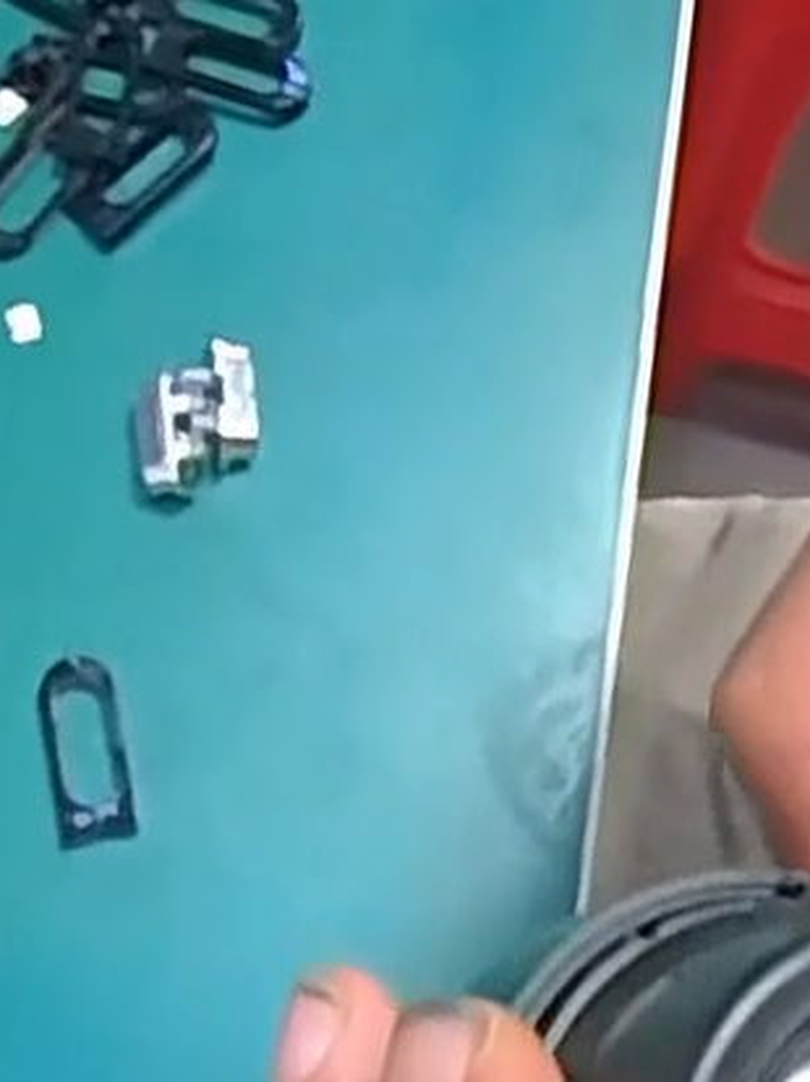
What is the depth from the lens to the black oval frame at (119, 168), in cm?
31.5
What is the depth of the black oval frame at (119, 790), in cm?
28.4
